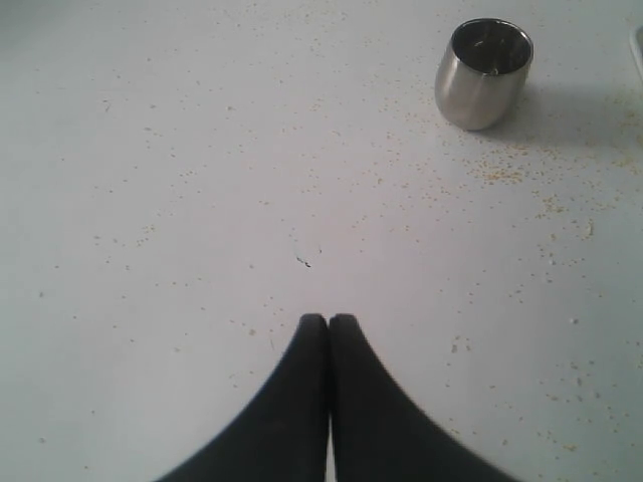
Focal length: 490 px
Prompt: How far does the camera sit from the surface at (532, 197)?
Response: The camera is 423mm from the surface at (532, 197).

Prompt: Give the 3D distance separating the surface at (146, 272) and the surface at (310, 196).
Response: Somewhere around 149mm.

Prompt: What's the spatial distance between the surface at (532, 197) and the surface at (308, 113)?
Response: 215mm

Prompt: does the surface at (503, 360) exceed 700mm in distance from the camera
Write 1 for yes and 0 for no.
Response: 0

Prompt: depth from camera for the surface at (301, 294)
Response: Its depth is about 386mm.

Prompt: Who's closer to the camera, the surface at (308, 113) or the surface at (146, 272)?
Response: The surface at (146, 272), it seems.

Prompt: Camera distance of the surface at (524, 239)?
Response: It's about 404mm away.

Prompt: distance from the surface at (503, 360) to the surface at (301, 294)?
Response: I'd say 155mm.

